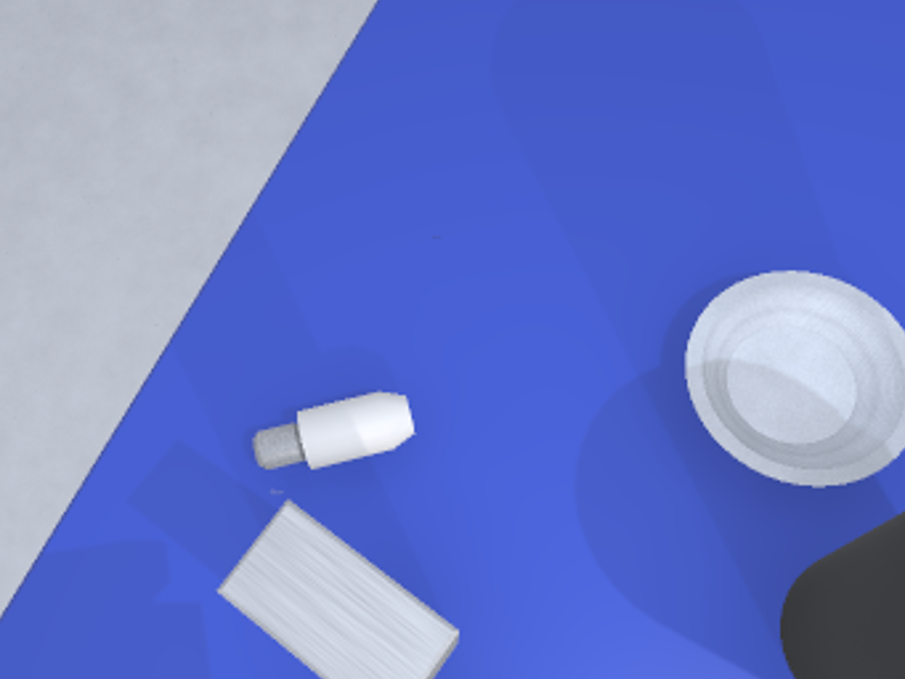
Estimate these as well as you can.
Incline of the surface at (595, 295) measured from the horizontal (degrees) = 0
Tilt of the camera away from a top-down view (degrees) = 21
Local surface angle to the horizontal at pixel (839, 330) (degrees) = 42
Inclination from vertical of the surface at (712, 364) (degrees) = 49
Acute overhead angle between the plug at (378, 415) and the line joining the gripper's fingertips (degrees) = 12
